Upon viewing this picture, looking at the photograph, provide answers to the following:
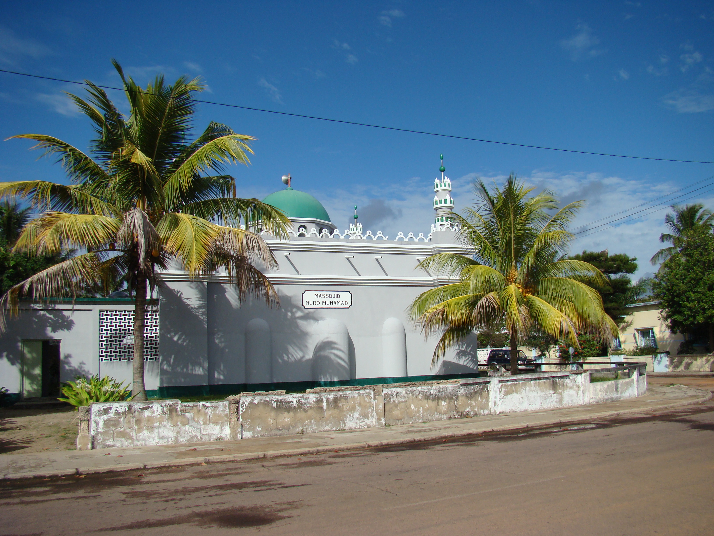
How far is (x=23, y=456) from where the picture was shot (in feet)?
32.3

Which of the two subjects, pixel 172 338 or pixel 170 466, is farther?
pixel 172 338

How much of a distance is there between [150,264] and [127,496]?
7580 millimetres

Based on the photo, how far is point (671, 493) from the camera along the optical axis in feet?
21.1

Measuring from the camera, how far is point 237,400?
11320mm

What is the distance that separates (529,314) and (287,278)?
819 centimetres

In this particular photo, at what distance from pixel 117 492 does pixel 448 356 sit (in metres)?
14.9

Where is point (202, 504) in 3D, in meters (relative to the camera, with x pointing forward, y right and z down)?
(6.58, -1.87, 2.85)

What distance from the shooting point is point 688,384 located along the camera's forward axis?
21.9m

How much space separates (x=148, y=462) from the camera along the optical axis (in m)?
9.15

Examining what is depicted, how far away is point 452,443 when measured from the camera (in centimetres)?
1070

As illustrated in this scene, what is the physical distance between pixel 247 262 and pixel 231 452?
229 inches

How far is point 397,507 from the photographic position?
6117 mm

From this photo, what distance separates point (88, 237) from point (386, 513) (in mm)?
9222

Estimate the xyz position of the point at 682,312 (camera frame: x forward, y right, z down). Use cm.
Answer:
(2777, 1661, 229)

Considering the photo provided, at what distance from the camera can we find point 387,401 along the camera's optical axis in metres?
12.6

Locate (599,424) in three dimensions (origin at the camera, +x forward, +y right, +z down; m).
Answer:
(12.44, 5.54, 3.58)

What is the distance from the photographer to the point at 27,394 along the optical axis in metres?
16.4

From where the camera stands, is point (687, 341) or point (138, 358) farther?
point (687, 341)

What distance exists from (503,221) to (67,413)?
13.2 metres

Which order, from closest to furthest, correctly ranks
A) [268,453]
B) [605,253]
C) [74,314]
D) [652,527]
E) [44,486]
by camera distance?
1. [652,527]
2. [44,486]
3. [268,453]
4. [74,314]
5. [605,253]

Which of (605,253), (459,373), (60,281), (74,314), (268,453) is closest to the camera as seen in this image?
(268,453)

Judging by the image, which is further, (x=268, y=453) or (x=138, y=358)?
(x=138, y=358)
